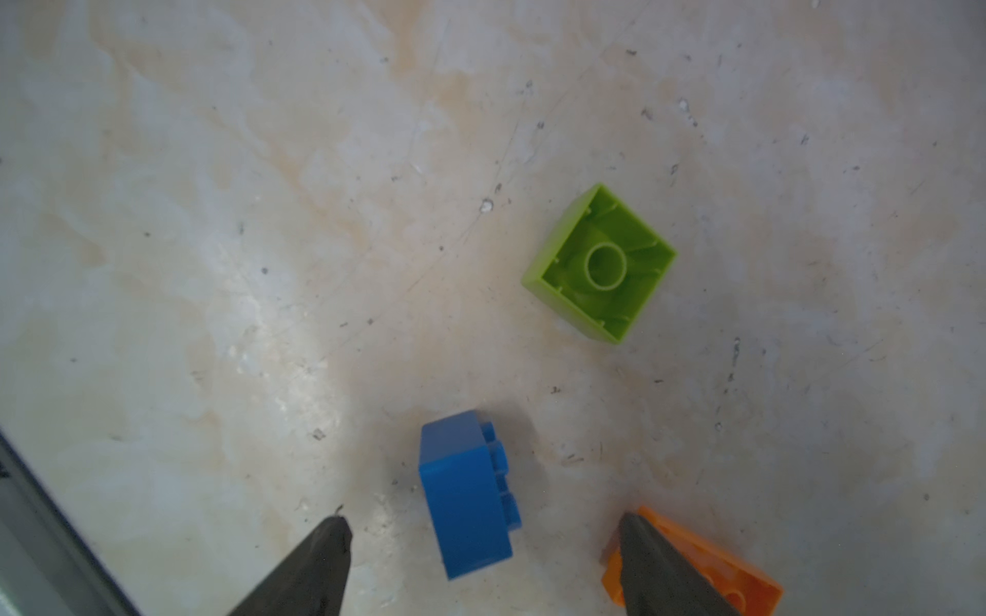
### Determine the lateral and vertical displacement of the end effector required to align it with the blue brick at pixel x=463, y=469 in the end effector's frame.
The lateral and vertical move bringing the gripper in line with the blue brick at pixel x=463, y=469 is 6 millimeters left and 16 millimeters up.

### Which way is the orange oblong brick at pixel x=741, y=582 from the gripper, left or right?
The lateral correction needed for the orange oblong brick at pixel x=741, y=582 is to the right.

### What's the distance from my viewpoint to the orange oblong brick at pixel x=741, y=582?
From where the picture was taken, the orange oblong brick at pixel x=741, y=582 is about 131 millimeters away.

